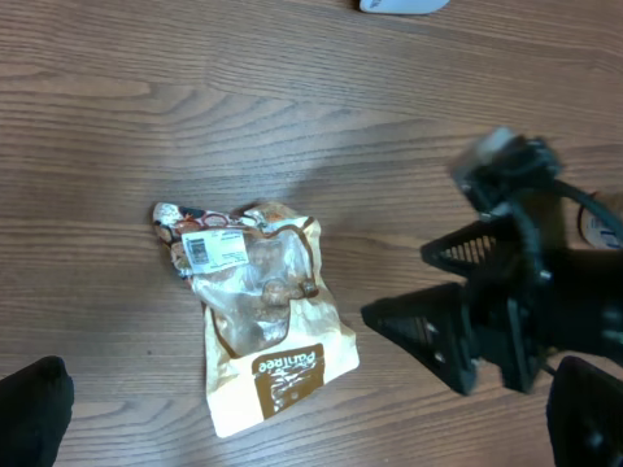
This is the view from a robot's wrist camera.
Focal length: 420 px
What's nearer the camera in this picture, the point at (110, 83) or the point at (512, 331)? Answer in JSON.
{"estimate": "point at (512, 331)"}
farther from camera: the point at (316, 114) than the point at (506, 152)? Answer in JSON.
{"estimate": true}
Which one is deeper in the image, the point at (16, 404) or the point at (213, 48)? Answer in JSON.
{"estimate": "point at (213, 48)"}
What distance separates the point at (99, 299) from the camera in m? Answer in JSON.
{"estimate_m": 0.358}
